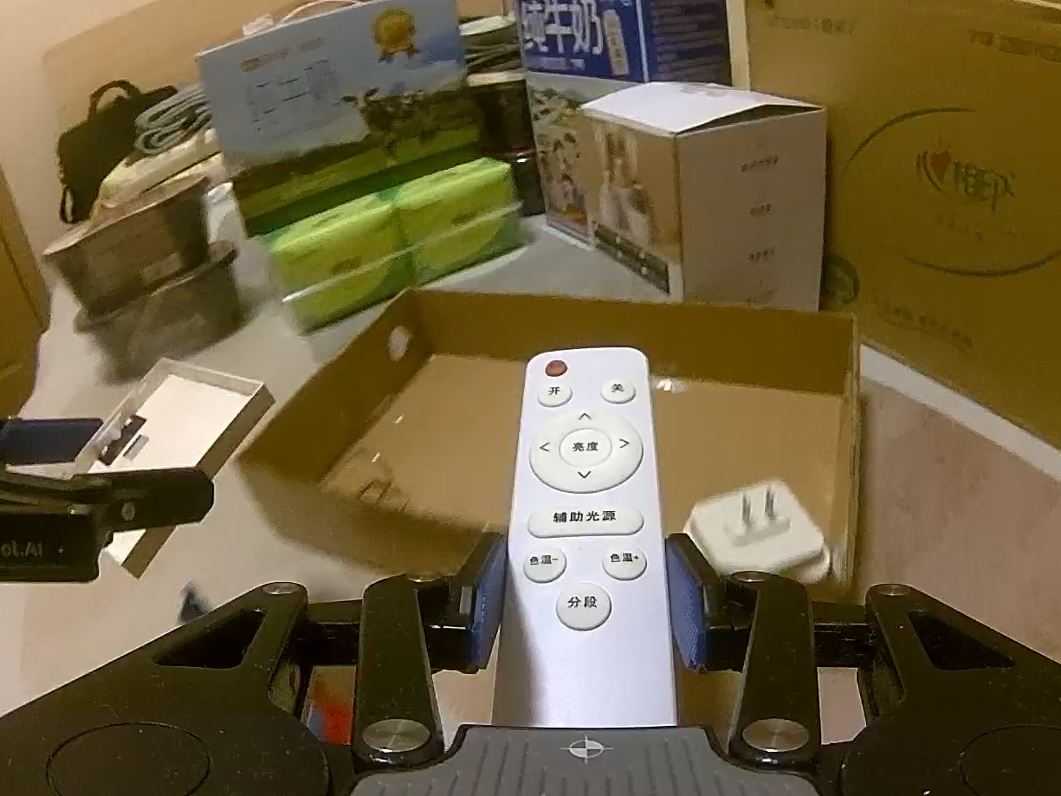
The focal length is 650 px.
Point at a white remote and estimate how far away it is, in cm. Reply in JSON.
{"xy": [584, 632], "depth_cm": 12.0}
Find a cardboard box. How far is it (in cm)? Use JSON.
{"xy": [704, 183], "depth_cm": 38.5}
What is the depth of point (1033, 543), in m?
0.299
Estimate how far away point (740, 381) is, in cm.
44.5
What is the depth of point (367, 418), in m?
0.457
